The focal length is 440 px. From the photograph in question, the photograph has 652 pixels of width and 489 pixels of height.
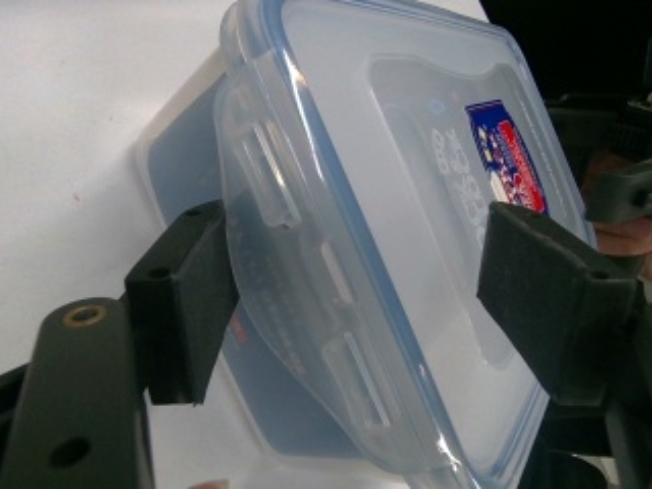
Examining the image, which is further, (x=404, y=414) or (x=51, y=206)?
(x=51, y=206)

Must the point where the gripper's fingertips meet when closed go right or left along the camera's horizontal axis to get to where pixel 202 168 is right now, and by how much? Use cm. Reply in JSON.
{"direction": "left", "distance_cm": 3.4}

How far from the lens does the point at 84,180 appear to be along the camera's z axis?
0.117 meters

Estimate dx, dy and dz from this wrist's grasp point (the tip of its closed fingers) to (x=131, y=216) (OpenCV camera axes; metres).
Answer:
(-0.060, -0.003, 0.016)

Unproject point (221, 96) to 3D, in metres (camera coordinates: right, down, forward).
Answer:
(-0.019, -0.027, 0.081)

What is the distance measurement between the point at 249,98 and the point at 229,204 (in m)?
0.020

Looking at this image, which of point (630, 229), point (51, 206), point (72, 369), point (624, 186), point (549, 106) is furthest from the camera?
point (549, 106)

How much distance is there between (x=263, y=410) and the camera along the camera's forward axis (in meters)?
0.127

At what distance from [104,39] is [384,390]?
128 millimetres

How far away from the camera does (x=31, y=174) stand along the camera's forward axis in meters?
0.108

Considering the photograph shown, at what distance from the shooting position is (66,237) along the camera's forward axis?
0.109 meters

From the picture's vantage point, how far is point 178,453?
4.45 inches

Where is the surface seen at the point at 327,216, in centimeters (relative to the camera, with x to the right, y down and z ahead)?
(0.0, -0.5, 8.1)

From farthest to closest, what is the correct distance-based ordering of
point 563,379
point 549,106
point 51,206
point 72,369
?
point 549,106
point 51,206
point 563,379
point 72,369

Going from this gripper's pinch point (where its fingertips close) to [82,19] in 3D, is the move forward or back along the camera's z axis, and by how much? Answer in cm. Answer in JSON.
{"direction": "forward", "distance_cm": 2.2}

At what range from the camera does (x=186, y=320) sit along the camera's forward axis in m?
0.069

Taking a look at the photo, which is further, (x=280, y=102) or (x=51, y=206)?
(x=51, y=206)

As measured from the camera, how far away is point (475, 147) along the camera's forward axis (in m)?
0.139

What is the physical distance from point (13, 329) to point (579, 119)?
0.279m

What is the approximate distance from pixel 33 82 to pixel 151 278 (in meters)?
0.083

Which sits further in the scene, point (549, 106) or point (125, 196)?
point (549, 106)

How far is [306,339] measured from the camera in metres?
0.093

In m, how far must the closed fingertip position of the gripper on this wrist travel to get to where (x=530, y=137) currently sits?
0.114

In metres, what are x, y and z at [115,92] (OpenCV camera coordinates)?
(-0.062, -0.045, 0.131)

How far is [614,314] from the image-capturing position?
0.226 feet

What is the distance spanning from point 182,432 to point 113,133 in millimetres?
85

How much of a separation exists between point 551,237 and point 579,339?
1.9cm
